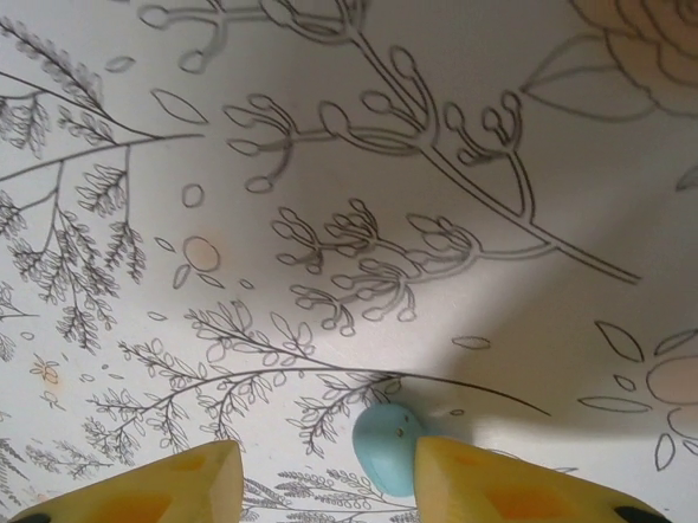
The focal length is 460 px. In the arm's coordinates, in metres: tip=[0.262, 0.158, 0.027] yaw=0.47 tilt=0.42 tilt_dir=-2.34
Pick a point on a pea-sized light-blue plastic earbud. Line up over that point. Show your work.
Pea-sized light-blue plastic earbud: pixel (387, 447)
Spot straight below the gripper: (350, 413)
Error right in the picture ≈ 0.011 m
Error up in the picture ≈ -0.001 m
Picture right, in the arm's axes = (cos(yaw), sin(yaw)) = (cos(0.47), sin(0.47)) = (0.892, 0.453)
Picture up, in the arm's axes = (-sin(yaw), cos(yaw)) = (-0.453, 0.892)
Move = error right × picture right + error up × picture up = 0.011 × (0.892, 0.453) + (-0.001) × (-0.453, 0.892) = (0.010, 0.004) m
Target = tip + move = (0.262, 0.158) + (0.010, 0.004) = (0.272, 0.162) m
Length of the move = √(0.010² + 0.004²) = 0.011 m
Lined up already (within 0.02 m)? 0.011 < 0.02, so yes
